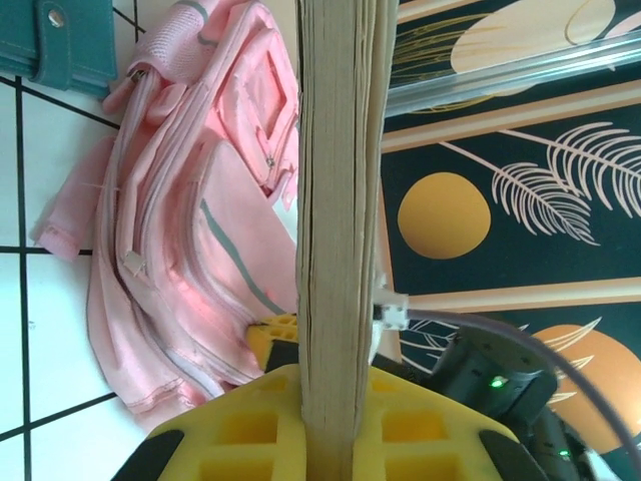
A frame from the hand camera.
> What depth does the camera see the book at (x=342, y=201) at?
Around 6.2 cm.
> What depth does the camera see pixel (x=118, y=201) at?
Around 26.3 cm.
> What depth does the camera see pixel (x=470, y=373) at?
Around 26.5 cm.
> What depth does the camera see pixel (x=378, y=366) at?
Around 31.9 cm.
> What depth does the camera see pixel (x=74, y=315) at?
Around 25.5 cm.
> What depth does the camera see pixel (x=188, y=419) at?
Around 6.7 cm.
